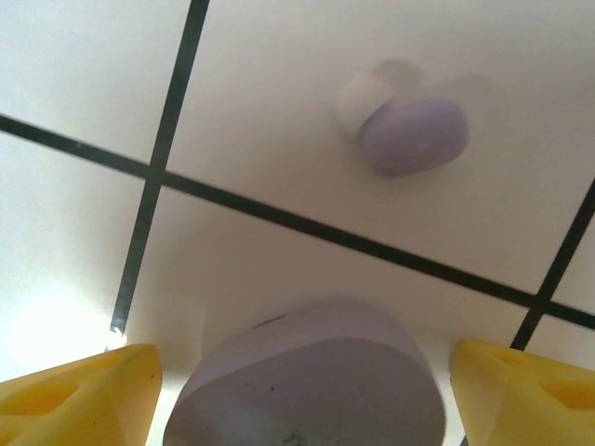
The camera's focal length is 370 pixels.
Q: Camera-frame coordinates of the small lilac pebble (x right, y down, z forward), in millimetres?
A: (23, -18, 74)
